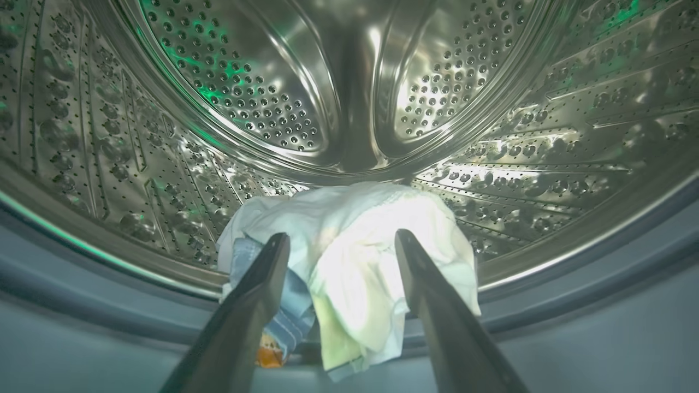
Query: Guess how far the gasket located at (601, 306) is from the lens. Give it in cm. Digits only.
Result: 12.5
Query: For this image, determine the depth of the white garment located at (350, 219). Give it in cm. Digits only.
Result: 12.8
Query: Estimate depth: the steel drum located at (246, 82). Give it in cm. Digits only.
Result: 36.2
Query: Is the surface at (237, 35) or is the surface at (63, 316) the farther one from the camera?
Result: surface at (237, 35)
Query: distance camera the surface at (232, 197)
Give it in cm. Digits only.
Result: 34.0
